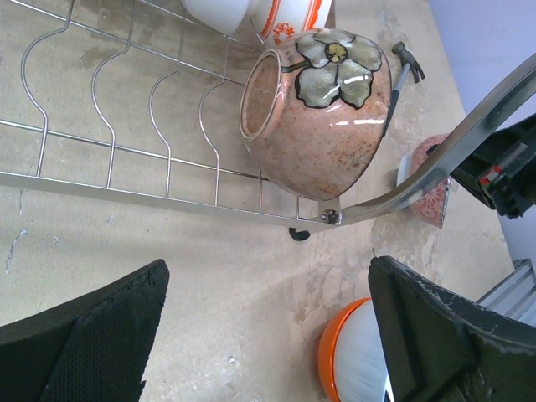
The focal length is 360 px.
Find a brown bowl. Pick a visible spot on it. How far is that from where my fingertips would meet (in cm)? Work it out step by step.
Where the fingertips would meet: pixel (274, 265), depth ≈ 14.8 cm
Brown bowl: pixel (318, 85), depth ≈ 21.9 cm
Ahead = object depth - fingertip depth = 21.9 - 14.8 = 7.1 cm
Right of the fingertips ≈ 2.3 cm
Down from the fingertips ≈ -9.7 cm
Distance = √(ahead² + right² + down²) = √(7.1² + 2.3² + (-9.7)²) = 12.2 cm
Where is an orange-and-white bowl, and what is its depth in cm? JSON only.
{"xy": [281, 17], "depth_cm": 28.7}
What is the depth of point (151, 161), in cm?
30.0
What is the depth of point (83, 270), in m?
0.257
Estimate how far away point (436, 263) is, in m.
0.496
